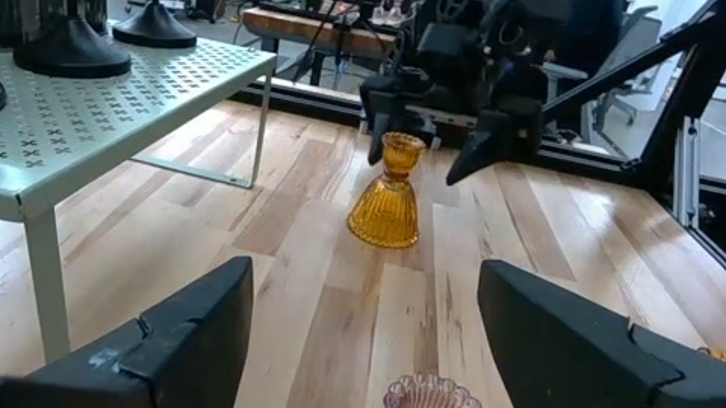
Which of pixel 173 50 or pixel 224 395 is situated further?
pixel 173 50

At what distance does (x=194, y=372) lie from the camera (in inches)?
2.72

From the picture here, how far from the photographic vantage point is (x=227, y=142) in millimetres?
612

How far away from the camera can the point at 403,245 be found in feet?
1.549

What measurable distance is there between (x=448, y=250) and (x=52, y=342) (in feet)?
1.163

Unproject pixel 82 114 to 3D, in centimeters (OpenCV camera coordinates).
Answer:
(-15.6, -5.0, 26.0)

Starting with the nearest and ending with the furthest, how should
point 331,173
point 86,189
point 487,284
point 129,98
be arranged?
1. point 487,284
2. point 129,98
3. point 86,189
4. point 331,173

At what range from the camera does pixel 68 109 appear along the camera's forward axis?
0.261m

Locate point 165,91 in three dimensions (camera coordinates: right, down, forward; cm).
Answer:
(-13.1, -7.4, 31.4)

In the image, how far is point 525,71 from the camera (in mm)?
468

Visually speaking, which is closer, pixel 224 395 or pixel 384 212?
pixel 224 395

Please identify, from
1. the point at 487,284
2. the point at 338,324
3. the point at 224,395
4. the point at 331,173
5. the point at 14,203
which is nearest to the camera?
the point at 224,395

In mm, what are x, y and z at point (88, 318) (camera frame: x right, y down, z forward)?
(-185, 77, 316)

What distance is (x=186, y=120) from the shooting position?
0.310 m

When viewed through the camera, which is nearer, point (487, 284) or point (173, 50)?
point (487, 284)

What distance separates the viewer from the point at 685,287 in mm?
514

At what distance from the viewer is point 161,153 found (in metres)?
0.547

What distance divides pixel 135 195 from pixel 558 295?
1.470ft

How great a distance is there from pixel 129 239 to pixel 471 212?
0.365 metres

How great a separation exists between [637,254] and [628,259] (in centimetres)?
2.4

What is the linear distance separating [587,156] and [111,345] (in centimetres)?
82.0

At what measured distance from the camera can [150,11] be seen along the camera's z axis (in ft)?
1.364

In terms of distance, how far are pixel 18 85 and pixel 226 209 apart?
0.220m
